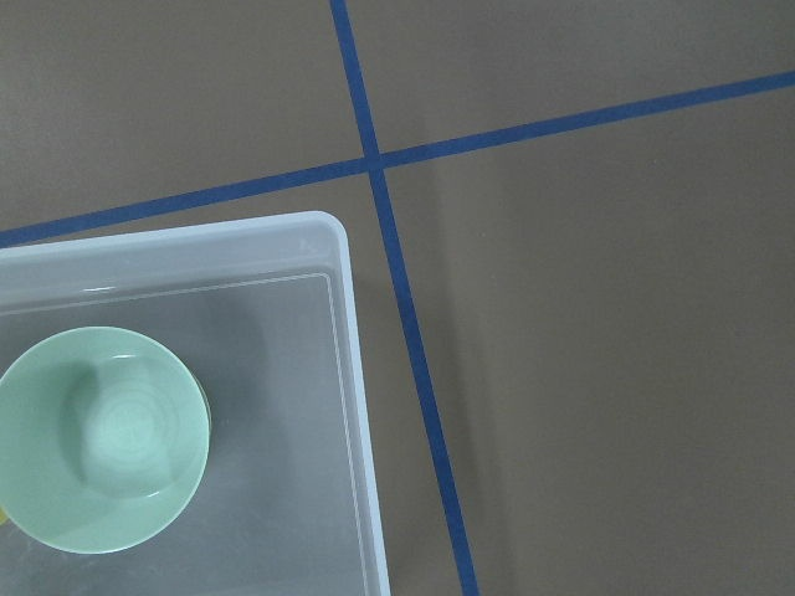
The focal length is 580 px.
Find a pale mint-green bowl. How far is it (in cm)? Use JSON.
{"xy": [106, 415], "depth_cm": 34.8}
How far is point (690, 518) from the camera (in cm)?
36.0
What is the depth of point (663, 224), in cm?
37.5
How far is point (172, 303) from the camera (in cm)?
35.7
